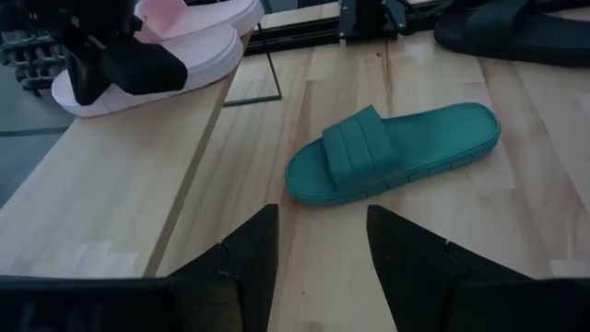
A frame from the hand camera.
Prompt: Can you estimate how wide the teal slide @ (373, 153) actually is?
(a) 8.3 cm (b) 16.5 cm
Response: a

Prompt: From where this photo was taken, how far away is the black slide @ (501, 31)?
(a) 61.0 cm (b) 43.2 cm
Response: b

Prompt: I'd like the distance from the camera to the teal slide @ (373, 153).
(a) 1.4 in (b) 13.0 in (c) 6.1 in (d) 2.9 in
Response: b

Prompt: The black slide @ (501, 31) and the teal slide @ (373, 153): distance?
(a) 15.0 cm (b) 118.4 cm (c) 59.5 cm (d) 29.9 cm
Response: d

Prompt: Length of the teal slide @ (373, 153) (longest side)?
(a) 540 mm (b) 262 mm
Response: b

